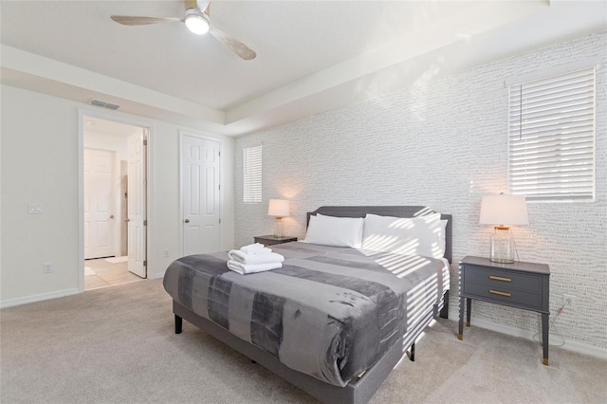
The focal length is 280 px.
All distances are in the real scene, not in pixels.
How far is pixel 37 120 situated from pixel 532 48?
5.39 m

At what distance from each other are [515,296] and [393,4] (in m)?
2.52

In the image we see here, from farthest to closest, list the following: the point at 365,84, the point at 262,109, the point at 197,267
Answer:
1. the point at 262,109
2. the point at 365,84
3. the point at 197,267

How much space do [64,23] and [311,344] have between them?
3320mm

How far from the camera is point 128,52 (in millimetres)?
2914

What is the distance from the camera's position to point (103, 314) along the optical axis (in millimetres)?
2965

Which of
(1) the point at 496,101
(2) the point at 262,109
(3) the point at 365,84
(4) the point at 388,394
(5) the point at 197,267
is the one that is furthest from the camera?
(2) the point at 262,109

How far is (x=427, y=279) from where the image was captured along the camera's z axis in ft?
7.02

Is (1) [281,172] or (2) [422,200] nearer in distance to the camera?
(2) [422,200]

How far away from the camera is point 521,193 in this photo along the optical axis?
8.38 feet

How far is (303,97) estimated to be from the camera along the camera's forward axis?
3.53 meters

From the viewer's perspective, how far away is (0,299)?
315 centimetres

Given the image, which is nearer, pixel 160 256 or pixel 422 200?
pixel 422 200

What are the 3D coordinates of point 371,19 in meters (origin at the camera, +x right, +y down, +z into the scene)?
(0.59, -1.58, 2.39)

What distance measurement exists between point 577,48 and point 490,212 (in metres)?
1.53

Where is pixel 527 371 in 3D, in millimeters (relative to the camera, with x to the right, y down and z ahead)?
(1593, 1202, 1957)

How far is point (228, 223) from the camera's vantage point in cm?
559

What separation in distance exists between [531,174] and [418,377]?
6.67 feet

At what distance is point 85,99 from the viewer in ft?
11.7

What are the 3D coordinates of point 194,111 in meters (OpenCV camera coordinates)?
(-1.73, -1.44, 4.39)

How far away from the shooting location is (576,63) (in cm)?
229

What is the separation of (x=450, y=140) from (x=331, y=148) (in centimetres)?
158

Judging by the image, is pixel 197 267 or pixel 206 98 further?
pixel 206 98
